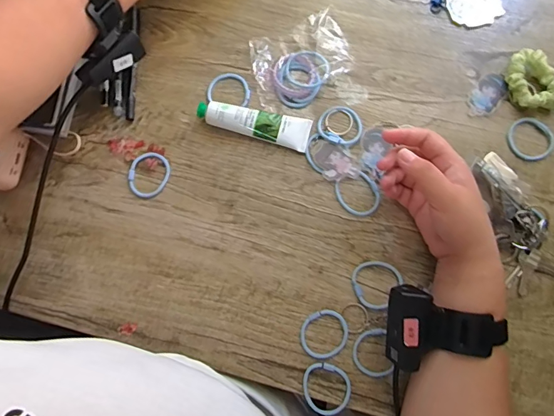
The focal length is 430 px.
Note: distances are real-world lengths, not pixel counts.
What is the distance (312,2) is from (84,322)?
0.43 m

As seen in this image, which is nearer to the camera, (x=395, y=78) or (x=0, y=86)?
(x=0, y=86)

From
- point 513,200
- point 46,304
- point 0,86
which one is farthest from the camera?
point 46,304

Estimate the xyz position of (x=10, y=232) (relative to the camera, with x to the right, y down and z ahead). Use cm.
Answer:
(-28.7, 2.6, 48.2)

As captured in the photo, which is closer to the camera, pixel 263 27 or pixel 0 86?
pixel 0 86

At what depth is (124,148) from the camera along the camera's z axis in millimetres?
487

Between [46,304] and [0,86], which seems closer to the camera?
[0,86]

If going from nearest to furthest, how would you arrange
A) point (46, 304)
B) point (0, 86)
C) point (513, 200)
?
point (0, 86)
point (513, 200)
point (46, 304)

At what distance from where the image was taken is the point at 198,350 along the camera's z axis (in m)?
0.44

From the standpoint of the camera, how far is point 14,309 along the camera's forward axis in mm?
462

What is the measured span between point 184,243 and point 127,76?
20.3 cm

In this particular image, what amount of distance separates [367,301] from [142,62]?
14.41 inches

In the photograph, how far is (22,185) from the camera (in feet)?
1.62

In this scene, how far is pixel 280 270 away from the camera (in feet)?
1.47

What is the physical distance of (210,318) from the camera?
17.41 inches

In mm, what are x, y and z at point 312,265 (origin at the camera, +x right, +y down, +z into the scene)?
(38, 60, 441)

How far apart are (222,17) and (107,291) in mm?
335

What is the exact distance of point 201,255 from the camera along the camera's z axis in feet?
1.49

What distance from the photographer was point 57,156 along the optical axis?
0.49 metres

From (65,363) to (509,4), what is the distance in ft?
1.80

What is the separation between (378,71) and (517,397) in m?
0.37

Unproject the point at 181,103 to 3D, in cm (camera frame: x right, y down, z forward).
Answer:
(-10.8, -11.9, 49.1)

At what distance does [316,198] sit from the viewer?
45.3cm
